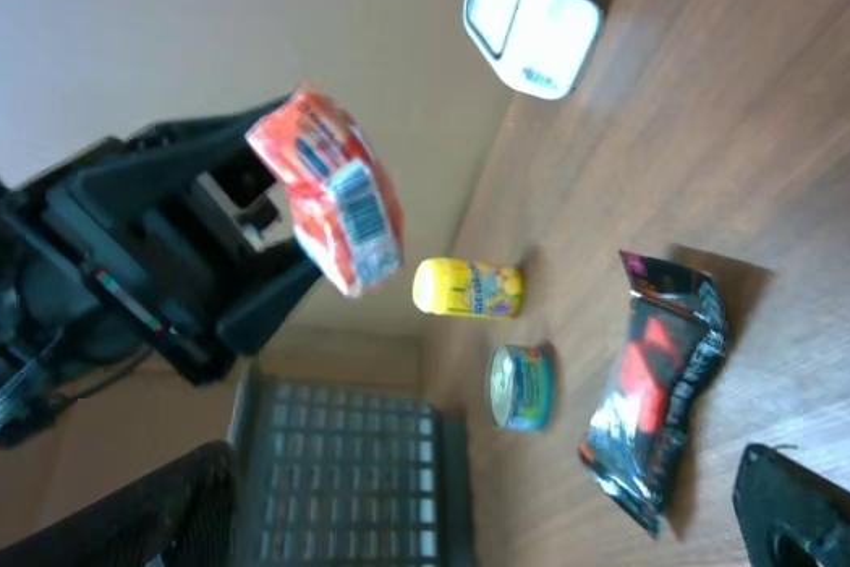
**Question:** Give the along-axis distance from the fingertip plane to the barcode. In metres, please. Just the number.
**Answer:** 0.097

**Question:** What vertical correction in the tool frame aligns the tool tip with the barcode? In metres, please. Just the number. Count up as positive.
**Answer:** 0.017

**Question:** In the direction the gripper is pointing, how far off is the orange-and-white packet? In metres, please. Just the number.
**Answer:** 0.092

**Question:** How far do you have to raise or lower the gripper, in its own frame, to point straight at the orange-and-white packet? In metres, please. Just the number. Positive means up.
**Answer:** 0.026

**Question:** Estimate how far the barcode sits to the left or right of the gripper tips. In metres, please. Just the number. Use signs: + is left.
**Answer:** 0.040

